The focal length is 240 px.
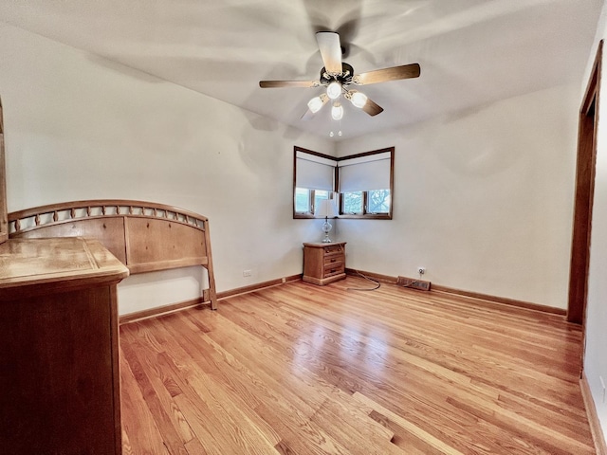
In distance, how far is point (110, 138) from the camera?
7.38 ft

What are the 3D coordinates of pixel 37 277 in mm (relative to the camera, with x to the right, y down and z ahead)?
(-715, 134, 656)

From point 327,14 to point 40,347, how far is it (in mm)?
2196

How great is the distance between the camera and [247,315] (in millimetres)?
2551

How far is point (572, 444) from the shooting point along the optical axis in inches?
44.1

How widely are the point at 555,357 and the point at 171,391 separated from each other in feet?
8.76

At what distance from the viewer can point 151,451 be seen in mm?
1078

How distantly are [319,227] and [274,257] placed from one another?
1.15 meters

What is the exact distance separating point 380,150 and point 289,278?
2520mm

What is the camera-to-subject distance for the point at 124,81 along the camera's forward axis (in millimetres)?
2301

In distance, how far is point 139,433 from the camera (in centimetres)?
116

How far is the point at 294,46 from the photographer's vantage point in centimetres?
196

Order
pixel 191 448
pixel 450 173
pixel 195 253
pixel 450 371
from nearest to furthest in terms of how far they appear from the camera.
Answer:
pixel 191 448, pixel 450 371, pixel 195 253, pixel 450 173

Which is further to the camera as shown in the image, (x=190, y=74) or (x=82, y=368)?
(x=190, y=74)

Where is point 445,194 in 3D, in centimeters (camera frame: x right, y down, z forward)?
(192, -44, 331)

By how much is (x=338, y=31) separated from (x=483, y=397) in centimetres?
258

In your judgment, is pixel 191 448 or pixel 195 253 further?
pixel 195 253

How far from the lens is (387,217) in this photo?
12.8 feet

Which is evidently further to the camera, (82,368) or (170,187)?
(170,187)

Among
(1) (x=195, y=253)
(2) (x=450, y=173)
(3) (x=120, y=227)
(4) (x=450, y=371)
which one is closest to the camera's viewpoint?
(4) (x=450, y=371)

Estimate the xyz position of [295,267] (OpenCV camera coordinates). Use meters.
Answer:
(-0.13, 0.65, 3.96)

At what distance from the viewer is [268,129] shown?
3494mm

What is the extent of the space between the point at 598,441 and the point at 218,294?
3.04m
